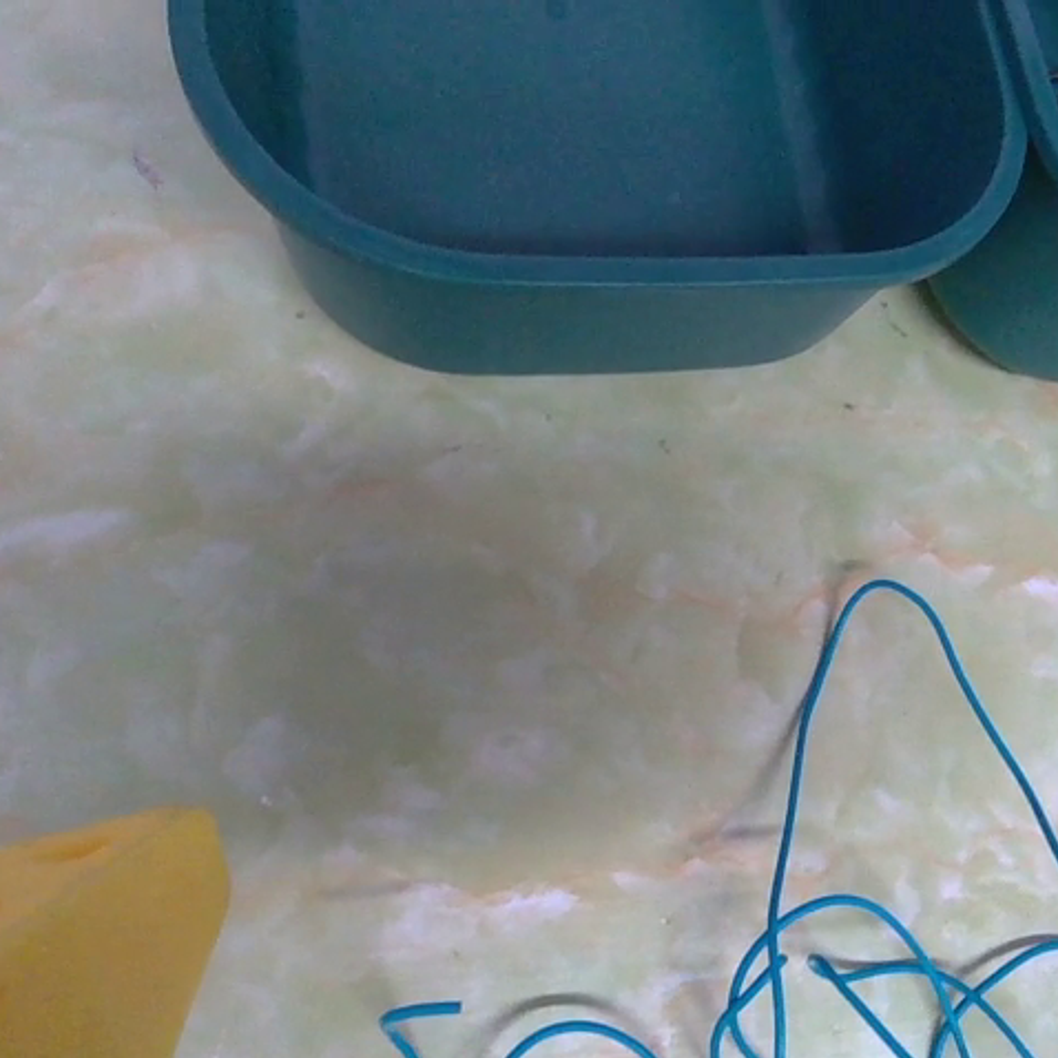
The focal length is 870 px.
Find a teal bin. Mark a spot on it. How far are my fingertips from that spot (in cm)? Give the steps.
Where the fingertips would meet: pixel (654, 802), depth ~ 9.5 cm
Teal bin: pixel (507, 187), depth ~ 21.8 cm
Forward = object depth - fingertip depth = 21.8 - 9.5 = 12.3 cm
Right of the fingertips ~ -3.5 cm
Down from the fingertips ~ -11.6 cm
Total distance = sqrt(forward**2 + right**2 + down**2) = sqrt(12.3**2 + (-3.5)**2 + (-11.6)**2) = 17.3 cm
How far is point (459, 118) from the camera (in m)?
0.22
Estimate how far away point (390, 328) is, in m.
0.18
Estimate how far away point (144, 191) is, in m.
0.20
